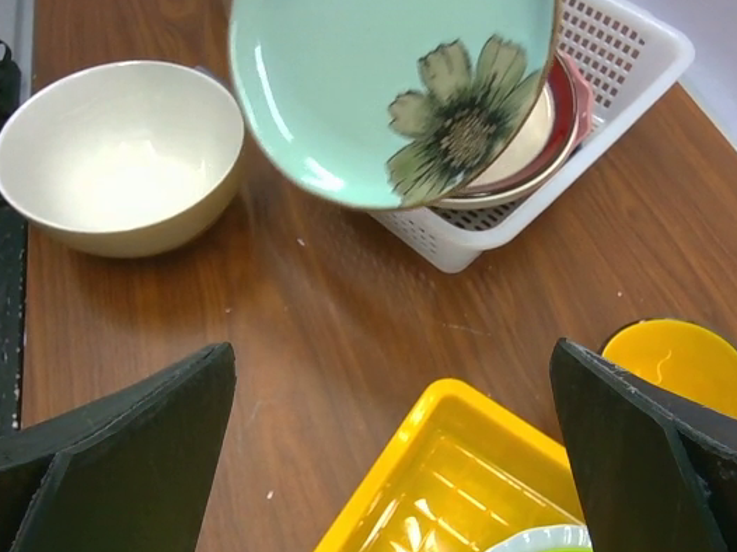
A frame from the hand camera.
depth from camera for the point at [608, 223]
511 millimetres
Could you estimate how far the point at [444, 461] is from the camera?
386 millimetres
Distance from the point at [608, 223] to the point at [268, 519]?
390 millimetres
Range to the point at [268, 519]?
367 millimetres
